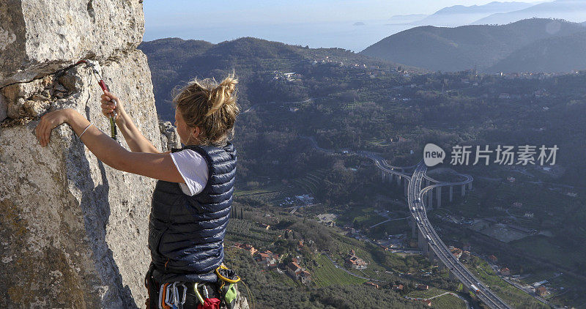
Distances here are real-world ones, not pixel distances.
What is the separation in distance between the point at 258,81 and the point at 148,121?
187 ft

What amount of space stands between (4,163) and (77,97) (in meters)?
0.43

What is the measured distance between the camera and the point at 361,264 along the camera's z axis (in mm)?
25266

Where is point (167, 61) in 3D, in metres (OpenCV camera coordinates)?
(-16.59, -12.24, 59.38)

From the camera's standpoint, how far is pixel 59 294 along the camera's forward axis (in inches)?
85.4

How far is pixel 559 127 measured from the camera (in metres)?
41.4

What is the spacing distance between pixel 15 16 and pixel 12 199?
0.82 m

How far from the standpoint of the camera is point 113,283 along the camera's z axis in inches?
84.4

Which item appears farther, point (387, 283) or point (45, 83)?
point (387, 283)

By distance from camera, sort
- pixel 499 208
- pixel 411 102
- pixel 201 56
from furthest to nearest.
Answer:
pixel 201 56 → pixel 411 102 → pixel 499 208

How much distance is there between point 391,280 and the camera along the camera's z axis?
23.5 meters

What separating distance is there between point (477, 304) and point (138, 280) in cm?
2207

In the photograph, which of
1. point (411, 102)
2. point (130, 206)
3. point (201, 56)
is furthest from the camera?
point (201, 56)

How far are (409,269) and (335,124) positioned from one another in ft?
85.0

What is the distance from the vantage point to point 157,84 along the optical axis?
4872cm

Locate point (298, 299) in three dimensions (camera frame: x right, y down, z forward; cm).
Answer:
(20, 517, 1597)

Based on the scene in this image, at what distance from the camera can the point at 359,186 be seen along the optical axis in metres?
38.9

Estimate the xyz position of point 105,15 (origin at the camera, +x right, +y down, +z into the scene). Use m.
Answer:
(-1.03, -0.77, 2.47)

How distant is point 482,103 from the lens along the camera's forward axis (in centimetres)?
5134

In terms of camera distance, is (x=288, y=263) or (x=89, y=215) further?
(x=288, y=263)

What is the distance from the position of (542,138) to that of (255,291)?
34903mm

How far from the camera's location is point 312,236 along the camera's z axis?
26.8 m
